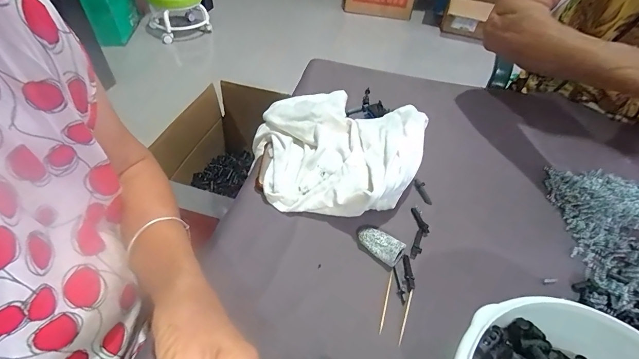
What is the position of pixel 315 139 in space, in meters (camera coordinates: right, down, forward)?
(-0.005, -0.050, 0.405)

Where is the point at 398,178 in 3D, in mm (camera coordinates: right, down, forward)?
(81, -1, 339)

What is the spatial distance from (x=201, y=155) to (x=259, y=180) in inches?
22.70

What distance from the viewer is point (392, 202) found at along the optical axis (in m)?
0.356

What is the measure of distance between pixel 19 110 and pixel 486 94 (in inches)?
22.64

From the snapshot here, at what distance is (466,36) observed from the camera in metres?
1.752

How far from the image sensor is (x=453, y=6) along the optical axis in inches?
67.21

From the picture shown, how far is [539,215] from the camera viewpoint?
0.377 m

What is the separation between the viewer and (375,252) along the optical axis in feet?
1.082

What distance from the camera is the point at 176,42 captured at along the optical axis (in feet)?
5.340

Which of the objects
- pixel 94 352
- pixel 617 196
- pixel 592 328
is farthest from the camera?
pixel 617 196

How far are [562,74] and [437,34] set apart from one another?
1.687 metres

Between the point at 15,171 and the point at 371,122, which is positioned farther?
the point at 371,122

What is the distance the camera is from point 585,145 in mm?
451

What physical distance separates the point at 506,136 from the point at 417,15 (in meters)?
1.809

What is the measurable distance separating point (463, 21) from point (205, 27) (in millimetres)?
1329

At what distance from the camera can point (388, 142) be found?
0.367 m

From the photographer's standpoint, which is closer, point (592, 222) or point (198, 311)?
point (198, 311)

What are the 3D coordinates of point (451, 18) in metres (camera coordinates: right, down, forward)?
(0.709, -0.864, 1.768)

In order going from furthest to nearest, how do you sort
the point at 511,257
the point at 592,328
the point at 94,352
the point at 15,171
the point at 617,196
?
1. the point at 617,196
2. the point at 511,257
3. the point at 94,352
4. the point at 592,328
5. the point at 15,171

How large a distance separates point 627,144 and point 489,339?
426 mm

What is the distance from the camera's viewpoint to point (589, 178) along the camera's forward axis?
40.9cm

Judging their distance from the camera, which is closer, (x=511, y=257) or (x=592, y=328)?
(x=592, y=328)
